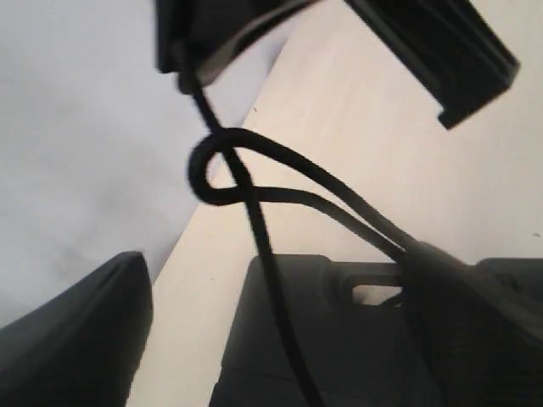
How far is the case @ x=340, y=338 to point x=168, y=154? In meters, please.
0.354 m
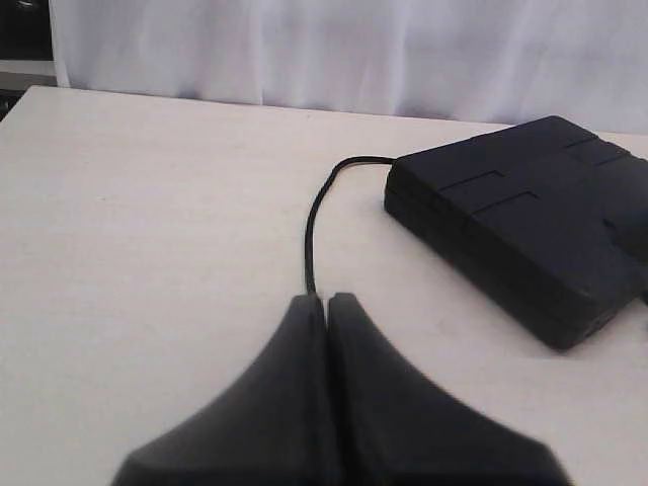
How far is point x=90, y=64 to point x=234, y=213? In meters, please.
0.312 m
